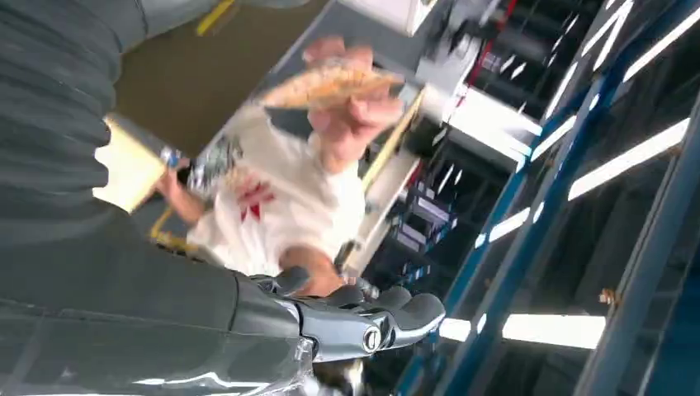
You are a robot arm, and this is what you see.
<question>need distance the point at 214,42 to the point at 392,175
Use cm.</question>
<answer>251.7 cm.</answer>
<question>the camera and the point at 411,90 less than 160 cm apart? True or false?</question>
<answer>False.</answer>
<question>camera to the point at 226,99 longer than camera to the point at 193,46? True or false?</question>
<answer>False.</answer>
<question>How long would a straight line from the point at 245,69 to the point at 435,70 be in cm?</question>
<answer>463.8 cm.</answer>
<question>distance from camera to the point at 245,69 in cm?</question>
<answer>37.4 cm.</answer>
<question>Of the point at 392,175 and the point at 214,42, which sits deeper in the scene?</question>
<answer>The point at 392,175.</answer>
